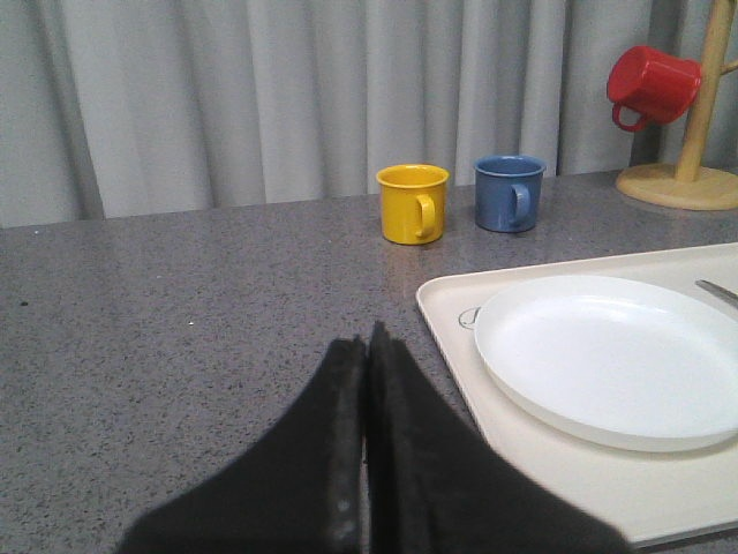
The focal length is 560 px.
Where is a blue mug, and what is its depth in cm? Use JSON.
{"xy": [509, 179], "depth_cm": 58.1}
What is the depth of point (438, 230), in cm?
59.8
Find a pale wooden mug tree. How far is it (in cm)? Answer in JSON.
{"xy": [685, 185], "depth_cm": 69.5}
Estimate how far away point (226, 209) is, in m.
0.715
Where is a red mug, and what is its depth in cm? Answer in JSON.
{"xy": [654, 83], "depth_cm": 61.6}
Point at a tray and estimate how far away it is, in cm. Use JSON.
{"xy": [680, 495], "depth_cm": 28.9}
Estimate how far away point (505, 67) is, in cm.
73.3
